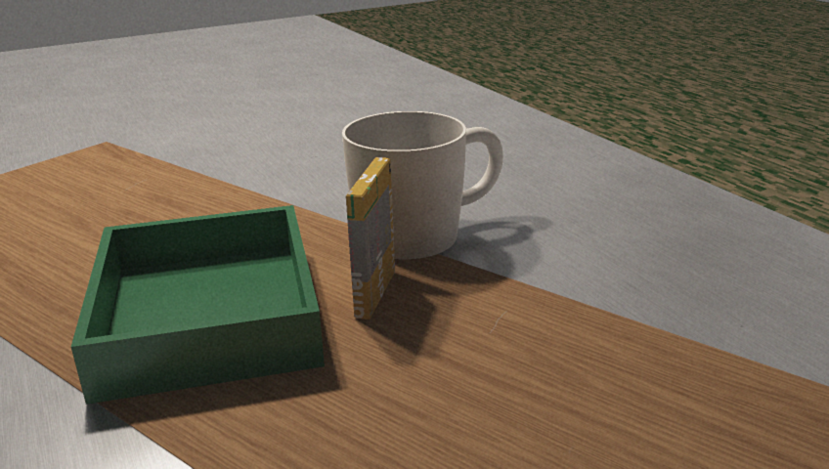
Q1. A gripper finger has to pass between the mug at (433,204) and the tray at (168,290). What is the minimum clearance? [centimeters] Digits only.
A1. 3.6

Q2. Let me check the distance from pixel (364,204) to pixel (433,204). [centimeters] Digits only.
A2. 8.5

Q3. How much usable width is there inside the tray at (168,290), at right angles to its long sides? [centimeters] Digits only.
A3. 10.3

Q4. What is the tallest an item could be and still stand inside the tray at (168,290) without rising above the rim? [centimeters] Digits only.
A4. 2.7

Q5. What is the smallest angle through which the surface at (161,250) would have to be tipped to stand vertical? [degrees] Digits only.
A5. 0

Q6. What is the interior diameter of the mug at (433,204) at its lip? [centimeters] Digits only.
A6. 7.5

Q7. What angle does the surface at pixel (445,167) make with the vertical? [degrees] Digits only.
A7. 2

